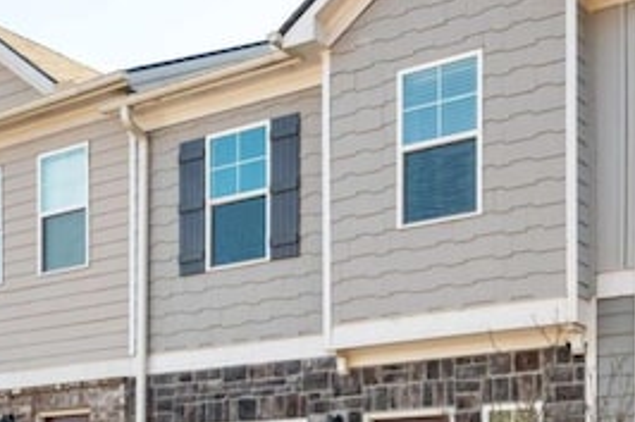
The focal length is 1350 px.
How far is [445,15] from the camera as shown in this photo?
1184cm

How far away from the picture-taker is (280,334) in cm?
1329

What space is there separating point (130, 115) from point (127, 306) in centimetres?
207

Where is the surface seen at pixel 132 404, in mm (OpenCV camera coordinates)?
(-1997, 2088, 14571)

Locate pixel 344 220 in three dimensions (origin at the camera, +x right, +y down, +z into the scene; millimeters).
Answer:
(251, 88, 12345)

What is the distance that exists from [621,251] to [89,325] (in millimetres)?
6642

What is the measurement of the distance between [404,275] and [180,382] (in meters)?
3.44

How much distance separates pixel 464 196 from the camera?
1158 cm

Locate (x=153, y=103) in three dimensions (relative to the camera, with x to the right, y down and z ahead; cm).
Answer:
(-174, -114, 1448)

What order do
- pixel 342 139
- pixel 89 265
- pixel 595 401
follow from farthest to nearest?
pixel 89 265 > pixel 342 139 > pixel 595 401

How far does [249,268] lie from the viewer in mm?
13656

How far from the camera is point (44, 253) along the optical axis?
51.8 feet

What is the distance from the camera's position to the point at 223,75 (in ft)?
45.0

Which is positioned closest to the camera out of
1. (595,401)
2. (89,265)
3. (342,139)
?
(595,401)

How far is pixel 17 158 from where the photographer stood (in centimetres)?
1622

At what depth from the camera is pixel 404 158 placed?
12.0 m

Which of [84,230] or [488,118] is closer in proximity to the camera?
[488,118]

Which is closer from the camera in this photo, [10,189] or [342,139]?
[342,139]

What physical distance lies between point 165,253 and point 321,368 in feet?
8.35

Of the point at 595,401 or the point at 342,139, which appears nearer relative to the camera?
the point at 595,401

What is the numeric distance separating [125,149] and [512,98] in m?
5.27

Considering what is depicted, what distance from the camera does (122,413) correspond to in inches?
572

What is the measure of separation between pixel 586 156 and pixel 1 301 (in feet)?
26.3
